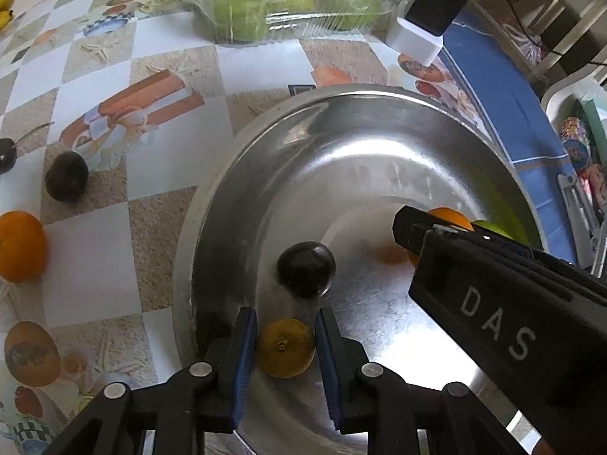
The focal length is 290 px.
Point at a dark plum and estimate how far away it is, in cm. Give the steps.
Pixel: (306, 269)
Opposite edges: (276, 270), (335, 270)
Size in pixels = 335 - 276 = 59 px
Physical size ≈ 2.7 cm
Depth = focal length * physical size / size in pixels = 290 * 2.7 / 59 = 13.3 cm
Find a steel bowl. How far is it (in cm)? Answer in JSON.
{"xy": [371, 136], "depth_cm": 16.2}
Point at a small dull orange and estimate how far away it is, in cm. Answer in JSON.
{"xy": [285, 348], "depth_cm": 11.2}
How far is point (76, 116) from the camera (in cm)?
14.9
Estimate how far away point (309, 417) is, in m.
0.126
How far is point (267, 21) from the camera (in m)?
0.161
